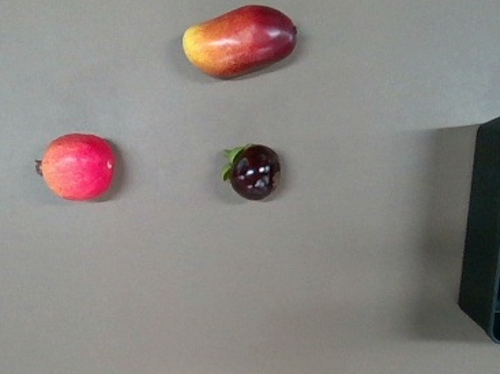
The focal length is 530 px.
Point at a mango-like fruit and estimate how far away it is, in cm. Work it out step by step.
Position in the image: (247, 38)
Edges: (190, 61), (292, 21)
Span in the image = √((292 − 190)² + (61 − 21)²) = 110 px
True span ≈ 11.5 cm
Distance = focal length × true span / span in the image = 530 × 11.5 / 110 = 55.4 cm
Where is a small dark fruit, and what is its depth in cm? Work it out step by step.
Position in the image: (251, 172)
Edges: (224, 172), (279, 172)
Span in the image = 279 − 224 = 55 px
True span ≈ 6.2 cm
Distance = focal length × true span / span in the image = 530 × 6.2 / 55 = 59.7 cm
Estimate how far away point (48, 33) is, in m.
0.612
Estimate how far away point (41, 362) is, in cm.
67.0
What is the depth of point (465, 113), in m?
0.602
